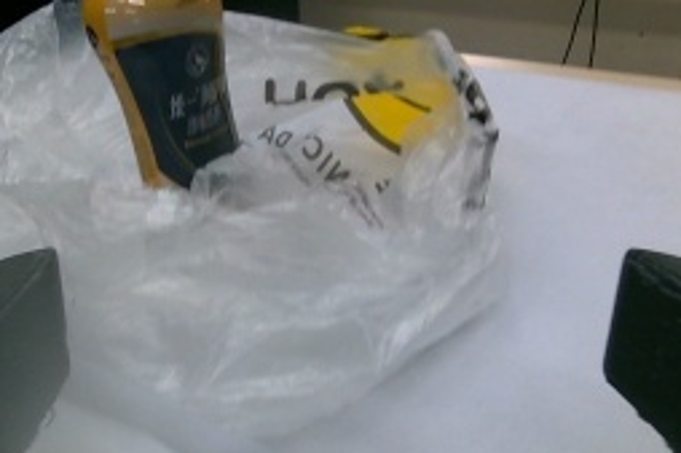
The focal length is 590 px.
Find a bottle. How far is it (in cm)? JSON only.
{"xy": [154, 1], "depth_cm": 22.9}
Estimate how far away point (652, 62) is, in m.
1.357
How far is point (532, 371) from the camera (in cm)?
21.6
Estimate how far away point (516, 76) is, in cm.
43.3
